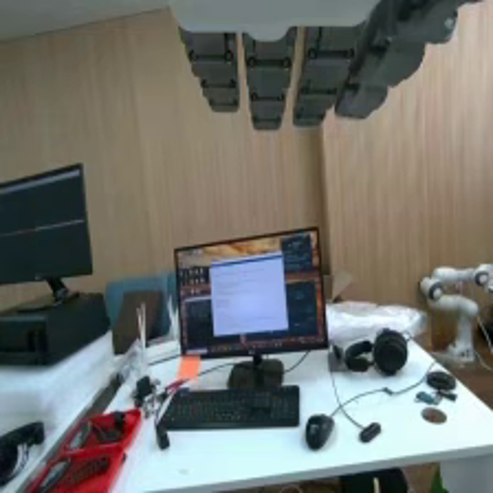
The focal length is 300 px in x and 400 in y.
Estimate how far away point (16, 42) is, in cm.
256.0
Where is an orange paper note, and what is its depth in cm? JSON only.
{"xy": [190, 366], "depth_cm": 107.3}
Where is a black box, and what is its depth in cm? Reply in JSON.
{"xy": [49, 335], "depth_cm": 102.4}
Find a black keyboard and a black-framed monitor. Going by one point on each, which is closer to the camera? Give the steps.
Black keyboard: pixel (271, 408), depth ≈ 89.8 cm
Black-framed monitor: pixel (258, 296), depth ≈ 105.4 cm
Comparison: 89.8 < 105.4
Closer: black keyboard
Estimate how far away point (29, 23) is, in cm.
242.4
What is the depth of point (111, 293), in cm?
248.3
